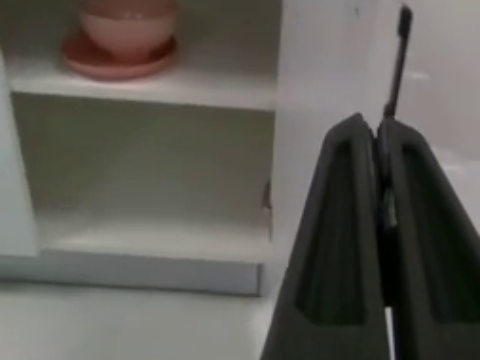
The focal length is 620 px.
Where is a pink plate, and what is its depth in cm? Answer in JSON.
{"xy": [88, 57], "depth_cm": 87.1}
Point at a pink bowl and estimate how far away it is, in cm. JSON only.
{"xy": [129, 18], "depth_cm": 92.9}
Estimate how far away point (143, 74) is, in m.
0.863
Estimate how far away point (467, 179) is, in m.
1.425
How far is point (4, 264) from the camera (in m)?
1.033
